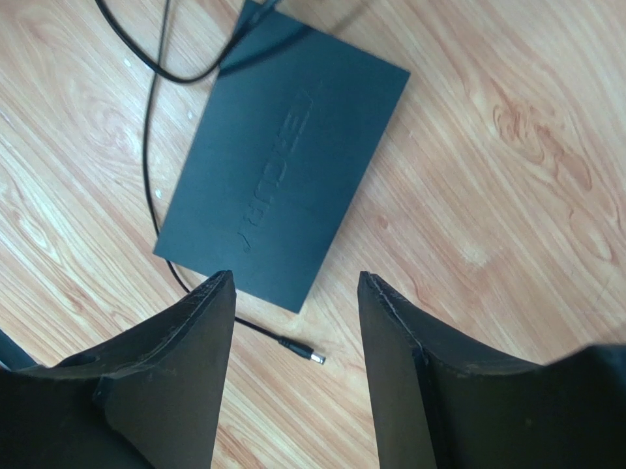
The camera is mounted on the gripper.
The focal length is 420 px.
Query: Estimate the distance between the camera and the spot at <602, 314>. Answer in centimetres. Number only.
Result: 30
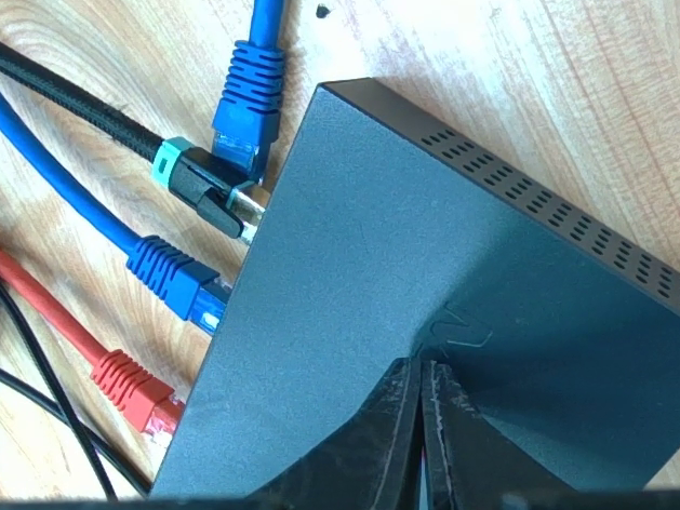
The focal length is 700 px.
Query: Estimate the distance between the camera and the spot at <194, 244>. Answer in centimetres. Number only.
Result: 20
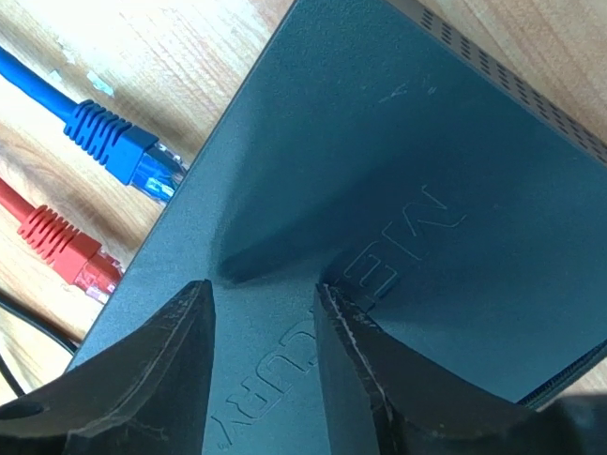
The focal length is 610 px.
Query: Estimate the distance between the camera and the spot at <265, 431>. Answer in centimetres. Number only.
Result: 18
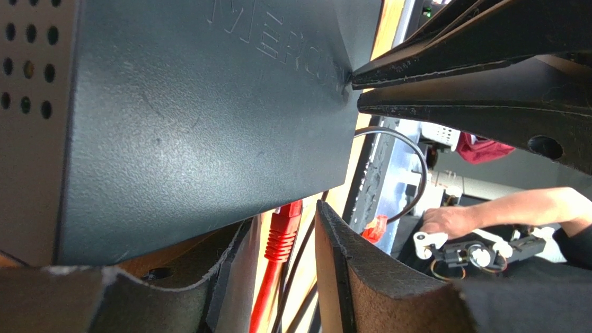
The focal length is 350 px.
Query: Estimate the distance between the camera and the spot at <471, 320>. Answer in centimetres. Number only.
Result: 3
